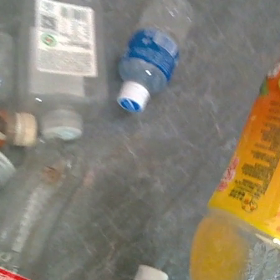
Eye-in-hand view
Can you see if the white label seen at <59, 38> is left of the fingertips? yes
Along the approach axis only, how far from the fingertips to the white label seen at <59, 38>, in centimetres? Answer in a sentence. The gripper's remaining advance to be level with the white label seen at <59, 38> is 26.9 centimetres.
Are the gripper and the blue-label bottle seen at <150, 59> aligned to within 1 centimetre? no
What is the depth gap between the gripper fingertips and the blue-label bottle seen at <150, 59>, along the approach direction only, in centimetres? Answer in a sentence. Along the tool axis, the blue-label bottle seen at <150, 59> sits beyond the tool tip by 28.6 centimetres.
